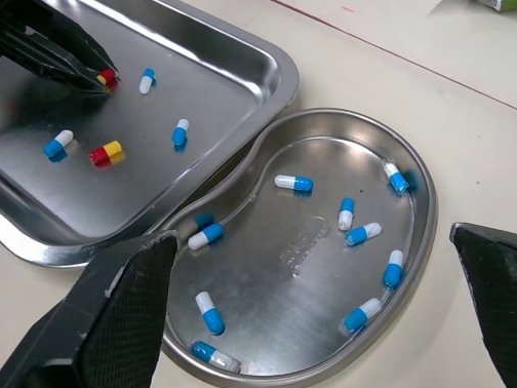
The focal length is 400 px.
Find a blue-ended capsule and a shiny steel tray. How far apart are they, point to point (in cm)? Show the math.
Blue-ended capsule: at (212, 318), depth ≈ 18.9 cm
Shiny steel tray: at (283, 279), depth ≈ 20.7 cm
Difference in the image plane ≈ 3.7 cm
Depth difference = 20.7 - 18.9 = 1.8 cm
Distance = sqrt(difference in the image plane^2 + depth difference^2) = sqrt(3.7^2 + 1.8^2) = 4.1 cm
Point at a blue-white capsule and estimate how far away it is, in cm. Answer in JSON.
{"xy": [395, 265], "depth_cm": 20.6}
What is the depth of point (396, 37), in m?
0.33
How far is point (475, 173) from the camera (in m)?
0.24
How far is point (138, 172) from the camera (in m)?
0.24
